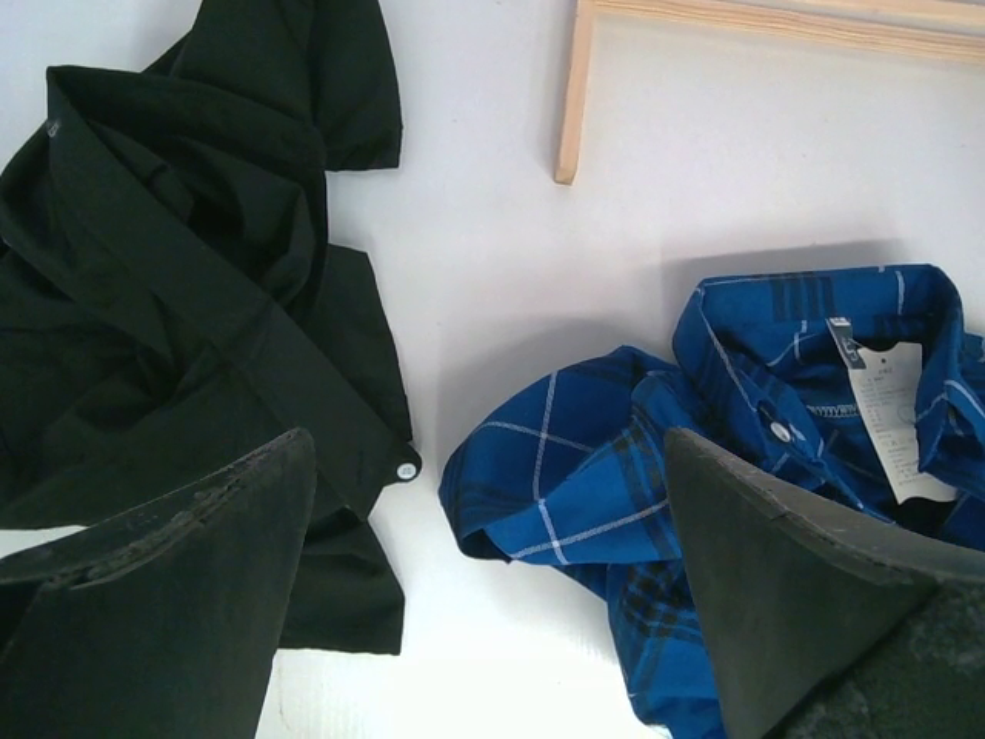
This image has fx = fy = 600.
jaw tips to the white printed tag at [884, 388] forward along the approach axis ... 5.6 inches
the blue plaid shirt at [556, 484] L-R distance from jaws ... right 1.3 inches
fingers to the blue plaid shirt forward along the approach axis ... 2.6 inches
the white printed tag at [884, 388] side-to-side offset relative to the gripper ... right 9.5 inches
